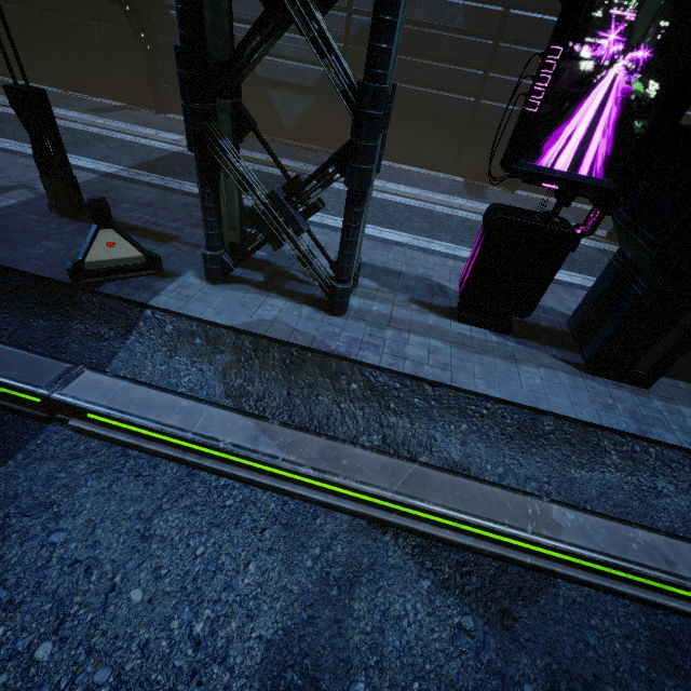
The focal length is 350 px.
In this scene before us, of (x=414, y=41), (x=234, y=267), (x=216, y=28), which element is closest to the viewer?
(x=216, y=28)

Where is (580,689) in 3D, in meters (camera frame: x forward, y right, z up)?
(3.96, 2.69, -3.94)

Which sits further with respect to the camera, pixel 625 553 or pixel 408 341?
pixel 408 341

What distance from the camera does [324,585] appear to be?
4.34 metres

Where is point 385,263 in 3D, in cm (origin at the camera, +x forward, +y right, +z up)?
(881, 103, 208)

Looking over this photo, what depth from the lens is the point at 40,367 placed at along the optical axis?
209 inches

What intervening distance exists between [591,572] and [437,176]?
16100 millimetres

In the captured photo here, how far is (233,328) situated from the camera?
243 inches

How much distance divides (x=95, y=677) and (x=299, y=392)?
4.01m

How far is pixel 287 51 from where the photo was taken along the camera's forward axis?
601 inches

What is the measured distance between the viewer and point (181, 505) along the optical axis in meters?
4.80

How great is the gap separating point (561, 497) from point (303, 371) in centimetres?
471

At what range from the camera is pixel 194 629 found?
12.6 feet

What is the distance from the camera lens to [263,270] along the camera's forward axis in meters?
7.71

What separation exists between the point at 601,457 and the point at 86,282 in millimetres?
9580

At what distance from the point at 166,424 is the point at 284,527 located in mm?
2191

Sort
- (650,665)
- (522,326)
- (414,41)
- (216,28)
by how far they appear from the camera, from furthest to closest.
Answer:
(414,41) → (522,326) → (216,28) → (650,665)

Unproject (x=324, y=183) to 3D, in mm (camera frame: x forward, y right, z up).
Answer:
(6348, -387, 2985)

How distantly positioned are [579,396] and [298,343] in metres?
5.02

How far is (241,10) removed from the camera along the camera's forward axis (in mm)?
14766

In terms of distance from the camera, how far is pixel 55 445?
5180 millimetres

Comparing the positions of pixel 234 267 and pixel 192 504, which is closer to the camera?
pixel 192 504

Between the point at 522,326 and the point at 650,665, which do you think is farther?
the point at 522,326
